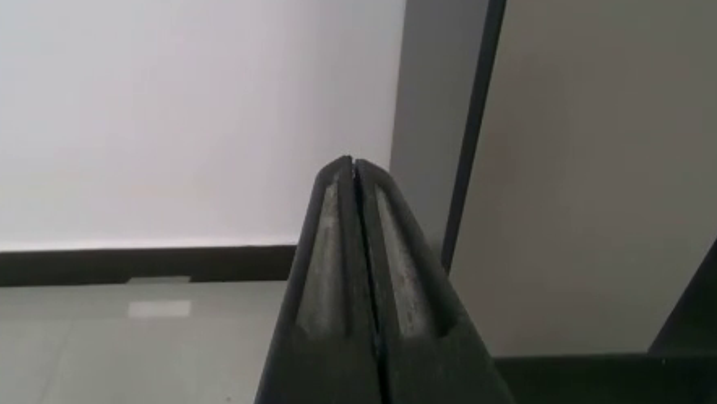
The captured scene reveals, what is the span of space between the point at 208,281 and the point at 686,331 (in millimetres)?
513

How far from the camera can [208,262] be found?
0.644 metres

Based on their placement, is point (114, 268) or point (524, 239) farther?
point (114, 268)

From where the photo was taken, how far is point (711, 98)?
343 millimetres

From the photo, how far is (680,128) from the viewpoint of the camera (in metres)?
0.353

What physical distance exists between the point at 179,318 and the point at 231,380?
0.108 m

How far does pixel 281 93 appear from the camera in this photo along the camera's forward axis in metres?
0.538

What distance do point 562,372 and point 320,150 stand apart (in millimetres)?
327

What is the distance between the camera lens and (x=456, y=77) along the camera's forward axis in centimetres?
34.7

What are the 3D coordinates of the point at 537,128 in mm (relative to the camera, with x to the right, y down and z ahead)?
(109, -45, 338)

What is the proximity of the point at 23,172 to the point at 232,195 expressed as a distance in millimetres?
226

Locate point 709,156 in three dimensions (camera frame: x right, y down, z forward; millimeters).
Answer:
(230, -30, 370)

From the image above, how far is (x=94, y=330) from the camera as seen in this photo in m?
0.591

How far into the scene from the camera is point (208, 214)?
61.4cm

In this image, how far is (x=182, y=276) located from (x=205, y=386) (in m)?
0.154

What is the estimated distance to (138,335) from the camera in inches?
23.37

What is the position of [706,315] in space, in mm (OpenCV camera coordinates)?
(328, 108, 533)

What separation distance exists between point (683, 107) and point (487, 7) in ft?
0.491

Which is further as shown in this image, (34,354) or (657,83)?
(34,354)

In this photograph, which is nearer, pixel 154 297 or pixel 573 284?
pixel 573 284

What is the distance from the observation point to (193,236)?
24.74 inches
